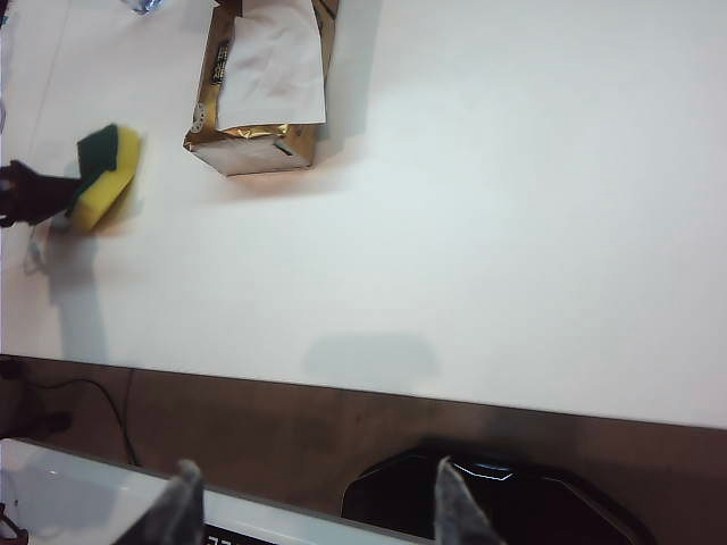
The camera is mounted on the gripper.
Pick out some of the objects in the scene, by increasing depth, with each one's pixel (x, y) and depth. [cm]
1. white paper napkin: [274, 69]; 39.6 cm
2. brown tissue box: [252, 149]; 41.3 cm

